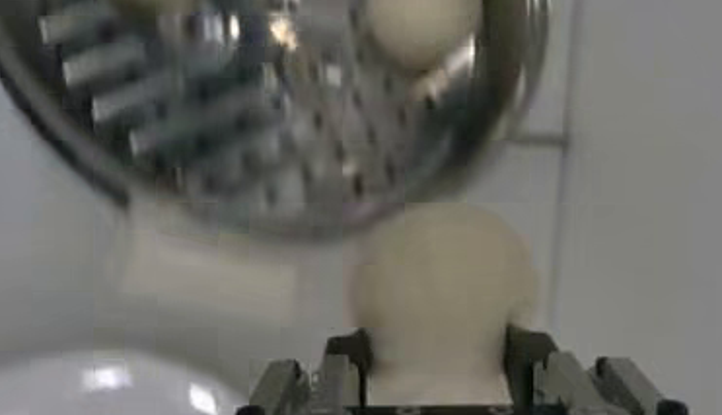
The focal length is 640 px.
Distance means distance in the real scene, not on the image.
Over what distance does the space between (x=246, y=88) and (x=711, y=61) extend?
1.253 feet

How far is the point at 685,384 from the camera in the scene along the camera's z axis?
0.479 meters

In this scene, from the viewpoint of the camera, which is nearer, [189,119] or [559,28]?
[189,119]

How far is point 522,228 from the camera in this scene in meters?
0.605

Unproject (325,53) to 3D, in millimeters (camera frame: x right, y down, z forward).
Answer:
(-20, -93, 388)

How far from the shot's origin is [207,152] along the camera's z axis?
36.1 cm

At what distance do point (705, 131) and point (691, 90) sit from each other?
0.041 metres

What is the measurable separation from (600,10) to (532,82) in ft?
1.114

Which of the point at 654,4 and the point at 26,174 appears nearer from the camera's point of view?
the point at 26,174

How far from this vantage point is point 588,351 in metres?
0.571

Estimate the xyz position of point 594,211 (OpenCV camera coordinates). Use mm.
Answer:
(223, 4, 597)

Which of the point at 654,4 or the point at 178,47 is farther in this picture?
the point at 654,4

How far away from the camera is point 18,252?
452mm

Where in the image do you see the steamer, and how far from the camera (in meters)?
[201, 170], 0.359 meters

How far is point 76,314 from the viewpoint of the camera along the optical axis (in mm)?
461

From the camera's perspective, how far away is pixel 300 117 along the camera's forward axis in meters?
0.382

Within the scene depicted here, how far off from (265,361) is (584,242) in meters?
0.314

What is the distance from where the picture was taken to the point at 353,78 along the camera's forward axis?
1.295ft
